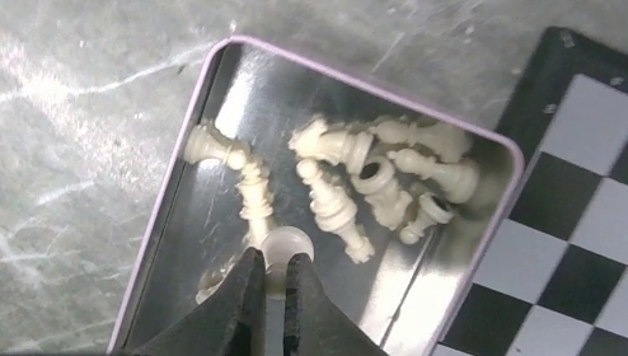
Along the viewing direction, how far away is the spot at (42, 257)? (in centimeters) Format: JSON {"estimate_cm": 24.2}
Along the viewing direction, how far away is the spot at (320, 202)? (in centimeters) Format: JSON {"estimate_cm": 22.7}
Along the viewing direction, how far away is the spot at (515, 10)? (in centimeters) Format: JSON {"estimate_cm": 22.8}
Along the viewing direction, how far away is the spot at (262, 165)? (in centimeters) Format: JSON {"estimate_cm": 23.1}
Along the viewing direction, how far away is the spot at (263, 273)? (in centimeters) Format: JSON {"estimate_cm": 12.4}
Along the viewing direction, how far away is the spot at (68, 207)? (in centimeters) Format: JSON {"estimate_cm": 23.7}
